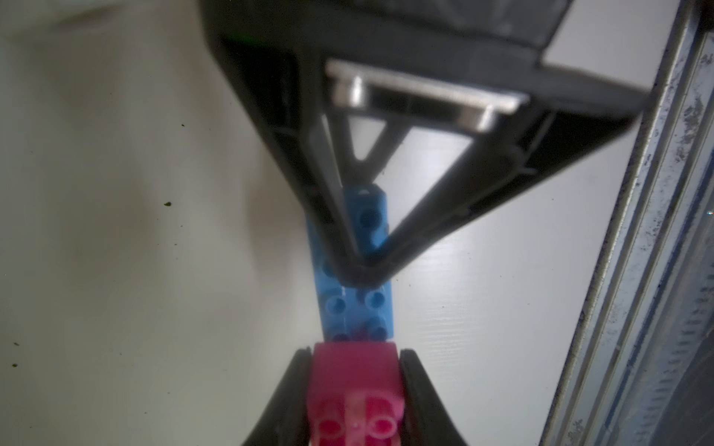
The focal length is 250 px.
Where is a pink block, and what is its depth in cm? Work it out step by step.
Pixel: (355, 392)
Endpoints: (307, 393), (403, 393)
Span in pixels = 403 - 307 = 96 px
Actual span ≈ 2.8 cm
Depth = focal length * actual span / span in pixels = 250 * 2.8 / 96 = 7.3 cm
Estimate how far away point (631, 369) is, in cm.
24.2
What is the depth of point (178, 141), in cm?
14.3
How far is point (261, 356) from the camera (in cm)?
19.3
